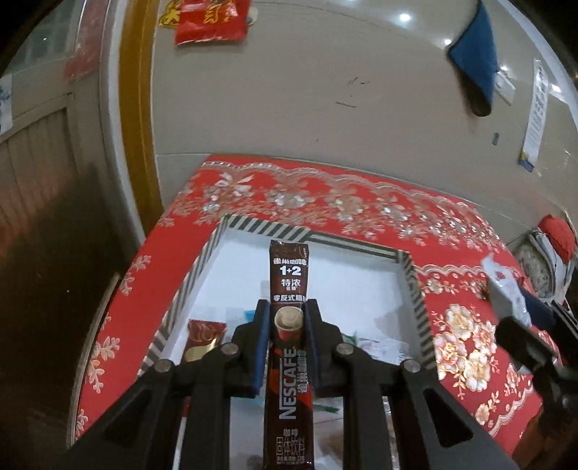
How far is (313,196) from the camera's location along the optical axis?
0.374 m

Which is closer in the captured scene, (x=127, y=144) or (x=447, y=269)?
(x=447, y=269)

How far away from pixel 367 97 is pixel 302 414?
1.846 feet

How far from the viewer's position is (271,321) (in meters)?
0.114

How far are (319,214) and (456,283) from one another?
0.814ft

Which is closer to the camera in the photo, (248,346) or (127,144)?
(248,346)

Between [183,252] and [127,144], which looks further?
[127,144]

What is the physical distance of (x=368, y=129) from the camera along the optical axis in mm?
454

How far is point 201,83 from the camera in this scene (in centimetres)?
36.5

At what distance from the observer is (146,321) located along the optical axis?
17.0 centimetres

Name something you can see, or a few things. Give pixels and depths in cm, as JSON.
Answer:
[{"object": "striped box", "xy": [412, 289], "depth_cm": 21.2}, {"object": "coffee stick", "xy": [289, 347], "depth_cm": 10.6}]

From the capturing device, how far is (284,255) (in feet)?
0.477

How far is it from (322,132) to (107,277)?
0.605 metres

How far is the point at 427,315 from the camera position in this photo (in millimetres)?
174

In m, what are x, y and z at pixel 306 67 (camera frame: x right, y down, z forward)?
(0.045, -0.390, 0.357)

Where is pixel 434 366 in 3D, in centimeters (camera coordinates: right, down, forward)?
(12.8, 10.0, 13.9)

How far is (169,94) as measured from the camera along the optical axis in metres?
0.369

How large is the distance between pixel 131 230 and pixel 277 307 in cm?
53.8
